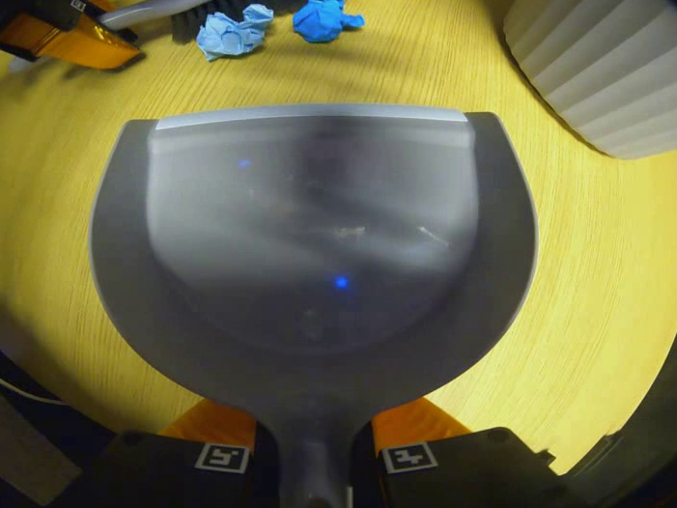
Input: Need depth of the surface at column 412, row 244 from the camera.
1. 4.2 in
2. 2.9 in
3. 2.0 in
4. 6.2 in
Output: 4. 6.2 in
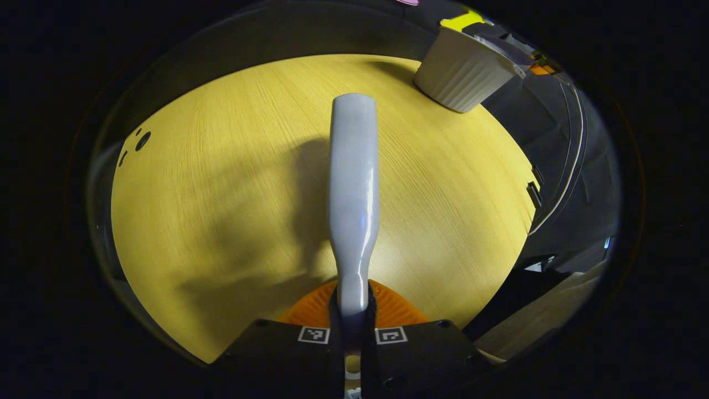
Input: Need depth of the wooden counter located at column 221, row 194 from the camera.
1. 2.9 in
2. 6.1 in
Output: 2. 6.1 in
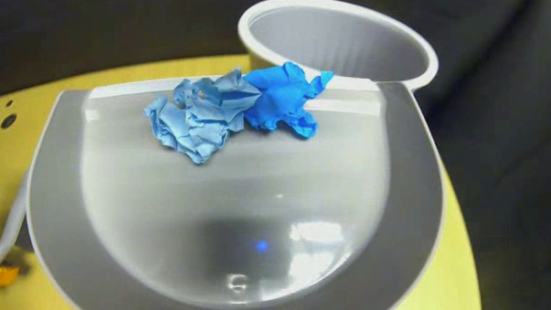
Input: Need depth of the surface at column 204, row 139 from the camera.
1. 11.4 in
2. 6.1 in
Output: 2. 6.1 in
